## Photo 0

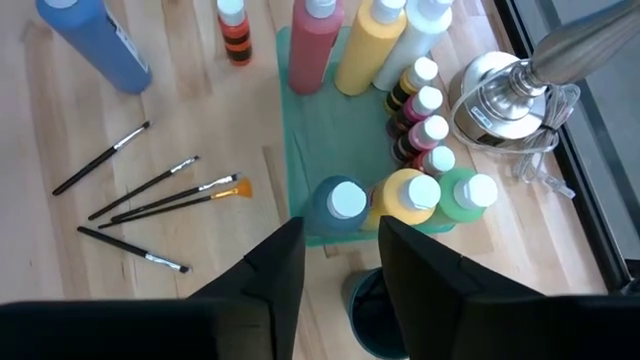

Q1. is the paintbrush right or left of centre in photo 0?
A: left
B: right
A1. A

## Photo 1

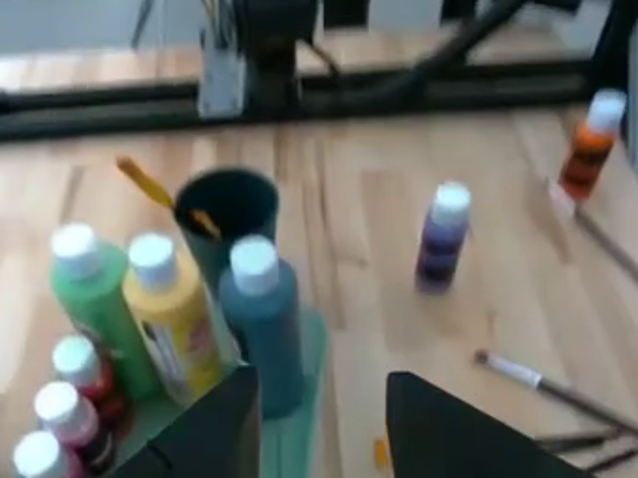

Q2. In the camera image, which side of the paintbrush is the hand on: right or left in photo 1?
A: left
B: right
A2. B

